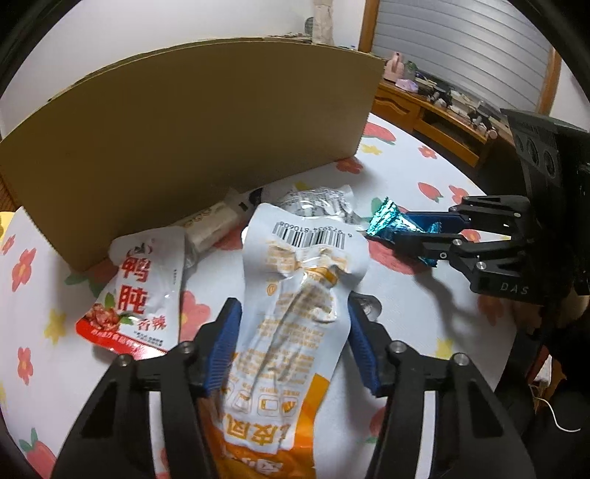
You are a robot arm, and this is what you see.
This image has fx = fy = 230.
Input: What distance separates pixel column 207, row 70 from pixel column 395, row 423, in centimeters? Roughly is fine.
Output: Estimated: 16 centimeters.
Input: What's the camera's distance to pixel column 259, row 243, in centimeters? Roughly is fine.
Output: About 12 centimeters from the camera.
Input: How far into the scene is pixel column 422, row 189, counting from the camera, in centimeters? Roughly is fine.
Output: It's 23 centimeters away.
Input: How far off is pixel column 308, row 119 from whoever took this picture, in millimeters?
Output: The depth is 162 millimeters.
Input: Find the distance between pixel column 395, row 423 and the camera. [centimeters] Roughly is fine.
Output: Around 4 centimeters.
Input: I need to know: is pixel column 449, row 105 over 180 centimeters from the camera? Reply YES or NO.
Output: NO
